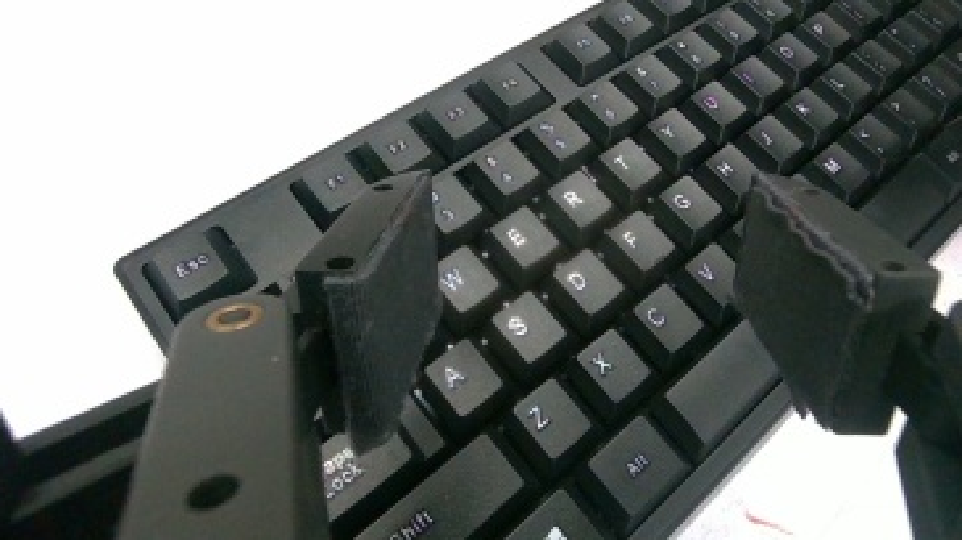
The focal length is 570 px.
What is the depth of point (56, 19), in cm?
18.0
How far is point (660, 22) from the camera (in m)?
0.189
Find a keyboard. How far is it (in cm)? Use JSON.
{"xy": [773, 64], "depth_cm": 18.8}
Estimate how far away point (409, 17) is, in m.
0.200
